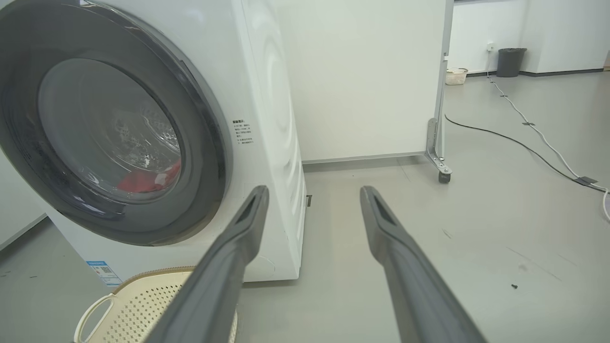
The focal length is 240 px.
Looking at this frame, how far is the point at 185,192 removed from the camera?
1.471 ft

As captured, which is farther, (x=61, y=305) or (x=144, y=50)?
(x=61, y=305)

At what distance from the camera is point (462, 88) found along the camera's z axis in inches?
88.47

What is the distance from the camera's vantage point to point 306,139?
1.039 m

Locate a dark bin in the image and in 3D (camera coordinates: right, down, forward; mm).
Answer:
(510, 62), at (2142, -1302, 2312)

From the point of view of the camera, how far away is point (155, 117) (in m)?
0.468

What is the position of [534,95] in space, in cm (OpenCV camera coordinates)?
(188.3, -75.5, 180.8)

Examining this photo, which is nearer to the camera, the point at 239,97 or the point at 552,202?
the point at 239,97

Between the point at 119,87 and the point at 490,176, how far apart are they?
1256mm

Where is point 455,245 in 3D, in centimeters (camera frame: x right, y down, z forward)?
(45.3, 17.1, 68.2)

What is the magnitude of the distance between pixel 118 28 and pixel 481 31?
326.4cm

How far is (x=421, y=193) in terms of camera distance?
0.926 m

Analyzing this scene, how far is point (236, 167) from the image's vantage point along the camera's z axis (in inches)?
17.82

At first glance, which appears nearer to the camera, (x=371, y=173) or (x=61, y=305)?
(x=61, y=305)

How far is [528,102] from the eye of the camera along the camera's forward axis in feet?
5.498

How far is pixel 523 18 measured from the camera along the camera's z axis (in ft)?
7.393

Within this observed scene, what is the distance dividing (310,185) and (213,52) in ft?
2.580

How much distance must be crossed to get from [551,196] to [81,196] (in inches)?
55.29
